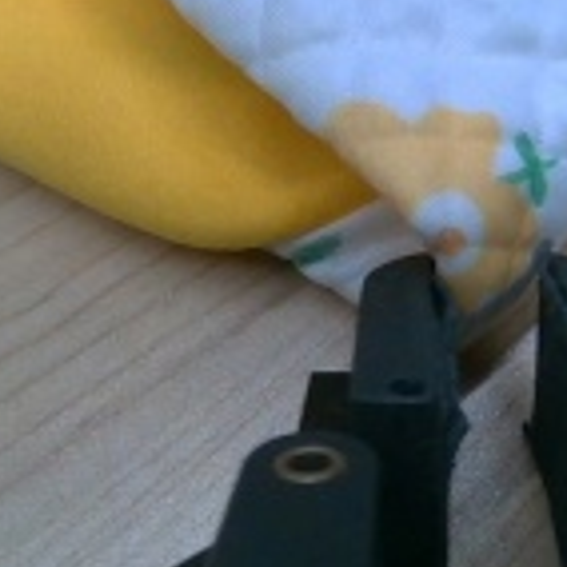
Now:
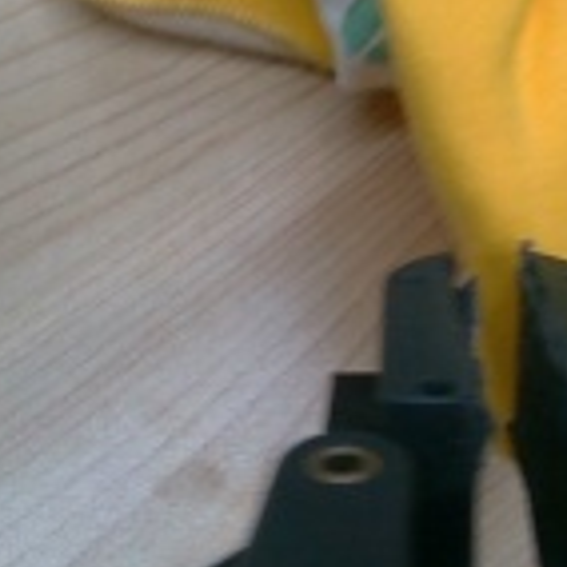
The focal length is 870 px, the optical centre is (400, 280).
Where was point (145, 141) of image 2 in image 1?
[2, 419]
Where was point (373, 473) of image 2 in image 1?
on the gripper
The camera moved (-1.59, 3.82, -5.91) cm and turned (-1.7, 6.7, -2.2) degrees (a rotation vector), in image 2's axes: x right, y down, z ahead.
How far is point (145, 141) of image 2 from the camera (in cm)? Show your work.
In image 1: (2, 419)
Lens distortion: small
With the camera's turn undone = (2, 419) rotated by (1.7, -6.7, 2.2) degrees = (-132, 382)
Parallax in x = -132 - 145 = -277 px
Pixels from centre = -132 - 400 = -532 px
Depth = (focal length * move right - pixels from centre * move ahead) / parallax = (870 * (-1.59) - (-532) * (-5.91)) / (-277) = (-1383.3 - 3144.12) / (-277) = -4527.42 / (-277) = 16.3 cm
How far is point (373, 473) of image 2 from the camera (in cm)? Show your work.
In image 1: it moves with the camera, so can't triangulate
Depth by eye ≈ 7.1 cm
